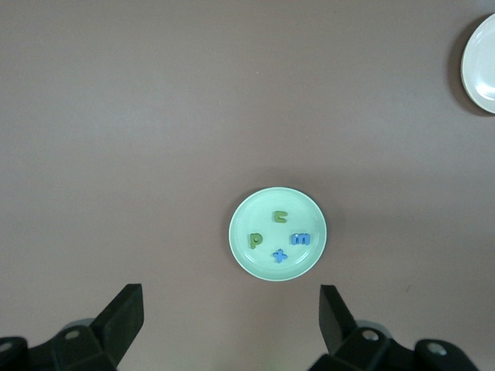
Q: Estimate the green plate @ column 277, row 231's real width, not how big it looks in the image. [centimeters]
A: 19.9 cm
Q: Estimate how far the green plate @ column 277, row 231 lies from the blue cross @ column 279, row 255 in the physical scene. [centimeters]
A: 5.1 cm
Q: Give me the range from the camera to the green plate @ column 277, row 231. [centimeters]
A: 63.1 cm
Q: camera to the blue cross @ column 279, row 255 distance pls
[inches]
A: 24.9 in
